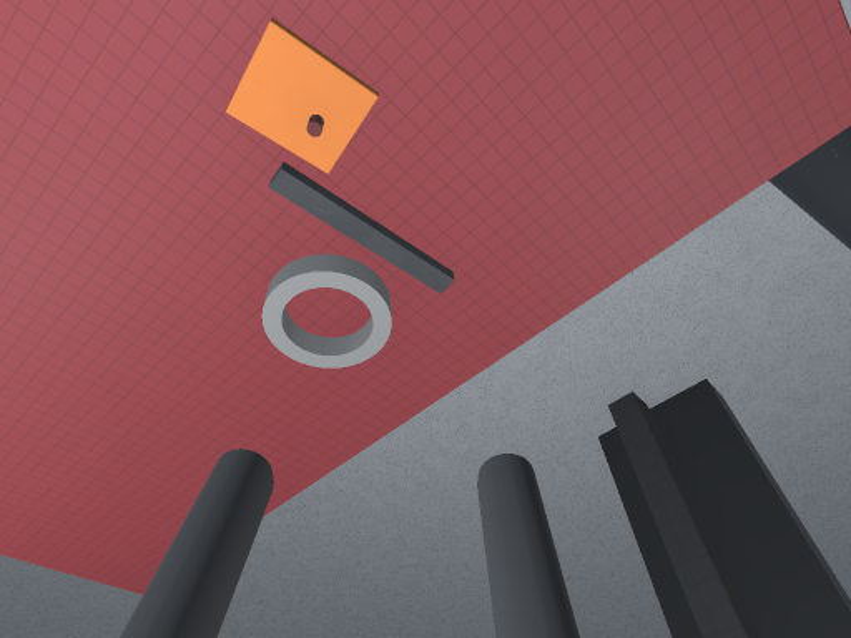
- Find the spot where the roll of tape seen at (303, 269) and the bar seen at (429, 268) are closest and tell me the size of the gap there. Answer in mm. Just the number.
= 21
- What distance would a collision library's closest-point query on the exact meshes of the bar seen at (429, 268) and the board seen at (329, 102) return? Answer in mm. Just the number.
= 13
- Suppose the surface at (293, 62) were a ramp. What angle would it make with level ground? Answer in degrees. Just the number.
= 0
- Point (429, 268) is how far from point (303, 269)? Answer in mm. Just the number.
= 100
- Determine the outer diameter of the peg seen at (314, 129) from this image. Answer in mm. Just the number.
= 10
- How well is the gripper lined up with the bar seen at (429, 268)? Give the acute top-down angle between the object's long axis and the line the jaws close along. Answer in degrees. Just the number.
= 38
